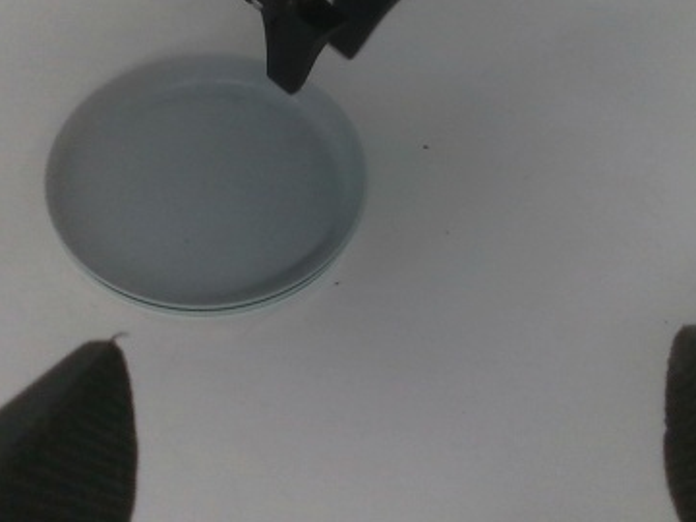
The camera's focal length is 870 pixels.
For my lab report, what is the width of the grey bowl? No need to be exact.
0.19 m
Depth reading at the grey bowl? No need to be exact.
0.54 m
